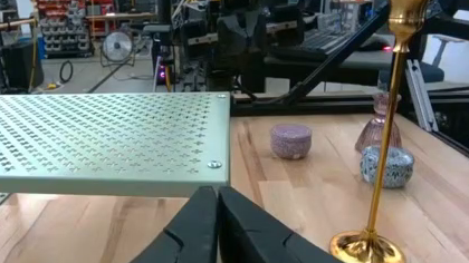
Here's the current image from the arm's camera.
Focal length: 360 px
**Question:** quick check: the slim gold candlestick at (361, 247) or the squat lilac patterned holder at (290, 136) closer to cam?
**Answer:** slim gold candlestick

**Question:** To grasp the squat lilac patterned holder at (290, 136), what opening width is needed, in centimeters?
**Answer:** 6

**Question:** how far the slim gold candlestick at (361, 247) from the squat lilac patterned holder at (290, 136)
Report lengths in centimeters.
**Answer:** 24

